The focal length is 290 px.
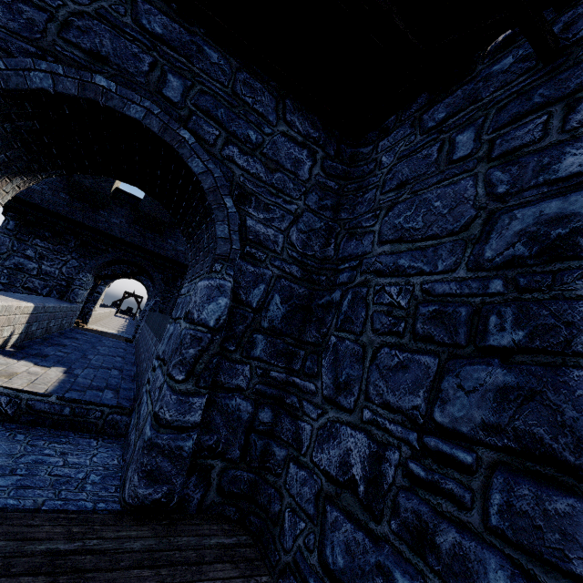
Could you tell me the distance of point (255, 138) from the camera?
4.14 metres

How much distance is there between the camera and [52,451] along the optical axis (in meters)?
3.87

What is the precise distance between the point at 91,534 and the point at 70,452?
1712 millimetres

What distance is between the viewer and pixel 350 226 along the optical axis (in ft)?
14.3

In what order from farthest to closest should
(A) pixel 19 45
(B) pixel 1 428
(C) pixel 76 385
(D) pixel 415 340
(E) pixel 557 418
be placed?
(C) pixel 76 385 > (B) pixel 1 428 > (A) pixel 19 45 > (D) pixel 415 340 > (E) pixel 557 418

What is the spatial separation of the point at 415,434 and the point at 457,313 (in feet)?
3.40

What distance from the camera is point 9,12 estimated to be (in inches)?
115

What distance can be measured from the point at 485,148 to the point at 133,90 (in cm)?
389

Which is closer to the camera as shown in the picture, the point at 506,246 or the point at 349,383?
the point at 506,246

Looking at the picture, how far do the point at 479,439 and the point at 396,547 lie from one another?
3.42 ft

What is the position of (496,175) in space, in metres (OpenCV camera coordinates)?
(1.81, -1.03, 2.58)

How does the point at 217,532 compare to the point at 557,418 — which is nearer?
the point at 557,418

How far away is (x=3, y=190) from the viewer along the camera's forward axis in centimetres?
412

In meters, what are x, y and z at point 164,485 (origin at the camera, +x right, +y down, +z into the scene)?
(-1.38, 2.10, 3.16)

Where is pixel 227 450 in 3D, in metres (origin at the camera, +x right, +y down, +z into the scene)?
(-0.83, 2.04, 3.75)

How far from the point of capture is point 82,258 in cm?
1292

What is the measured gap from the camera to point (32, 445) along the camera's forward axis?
3852 millimetres

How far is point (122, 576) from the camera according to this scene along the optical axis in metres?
2.39

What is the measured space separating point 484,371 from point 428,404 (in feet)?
1.66

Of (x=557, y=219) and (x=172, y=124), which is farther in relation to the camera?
(x=172, y=124)

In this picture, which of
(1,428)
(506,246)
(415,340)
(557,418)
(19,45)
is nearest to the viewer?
(557,418)

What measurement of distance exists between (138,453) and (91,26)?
15.7 ft

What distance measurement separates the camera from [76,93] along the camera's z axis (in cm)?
308
